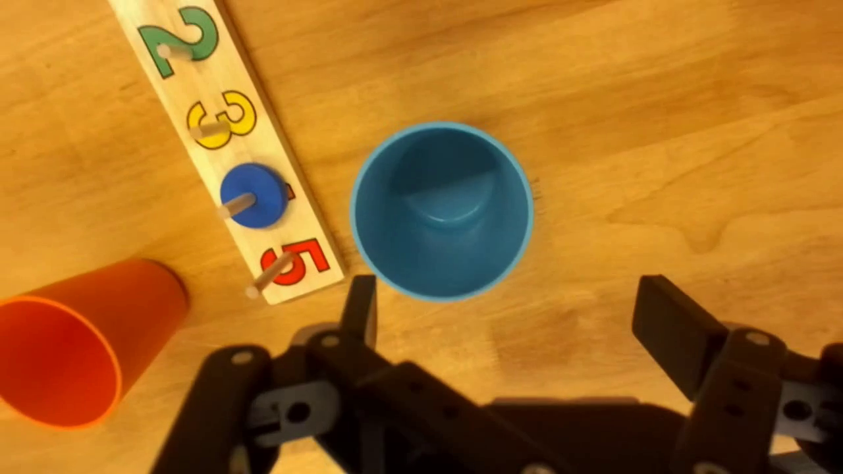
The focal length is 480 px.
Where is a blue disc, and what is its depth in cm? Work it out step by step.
Location: (250, 178)
Endpoints: (229, 171), (278, 219)
Size in pixels = sqrt((278 - 229)^2 + (219 - 171)^2) = 69 px
True size: about 3.7 cm
Depth = focal length * true size / size in pixels = 480 * 3.7 / 69 = 25.7 cm
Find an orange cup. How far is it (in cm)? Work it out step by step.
Location: (115, 313)
Endpoints: (70, 278), (113, 408)
Size in pixels = sqrt((113 - 70)^2 + (408 - 278)^2) = 137 px
True size: about 7.2 cm
Depth = focal length * true size / size in pixels = 480 * 7.2 / 137 = 25.2 cm
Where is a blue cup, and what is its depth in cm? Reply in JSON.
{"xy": [440, 196], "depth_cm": 28.2}
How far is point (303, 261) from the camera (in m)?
0.293
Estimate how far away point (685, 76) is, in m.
0.251
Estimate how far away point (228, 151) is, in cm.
27.7
